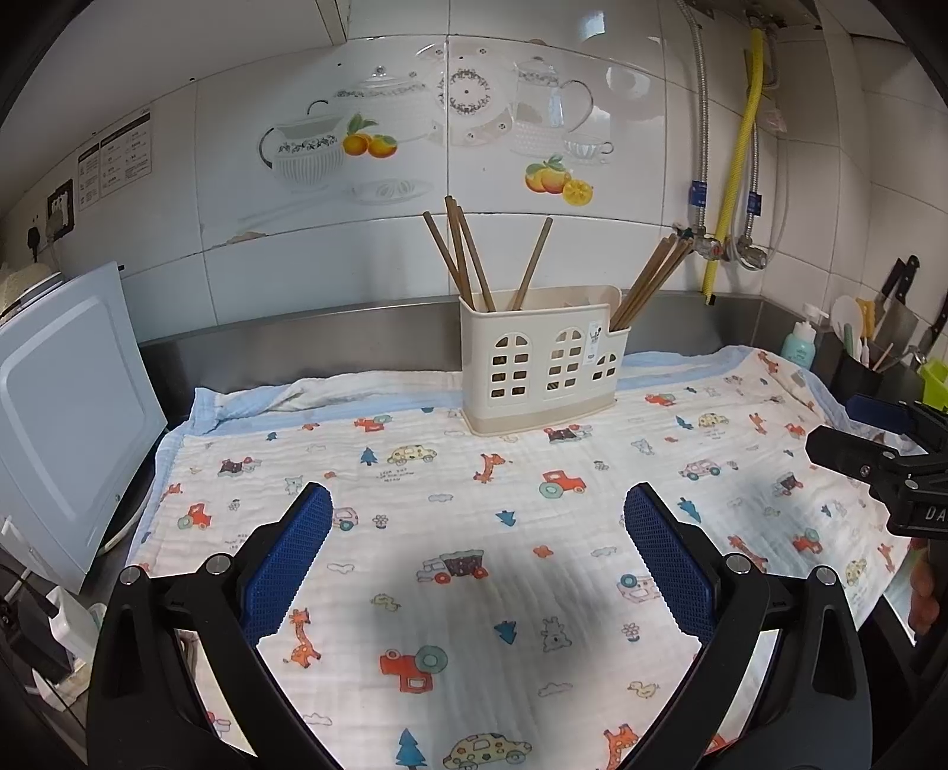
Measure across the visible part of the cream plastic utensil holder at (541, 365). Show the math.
Physical size ~ 15.5 cm
Edges: (541, 288), (548, 425)
Size in the image = sqrt((548 - 541)**2 + (425 - 288)**2) = 137 px
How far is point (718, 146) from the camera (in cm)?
41.6
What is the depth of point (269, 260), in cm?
38.8
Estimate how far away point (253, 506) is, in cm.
29.1
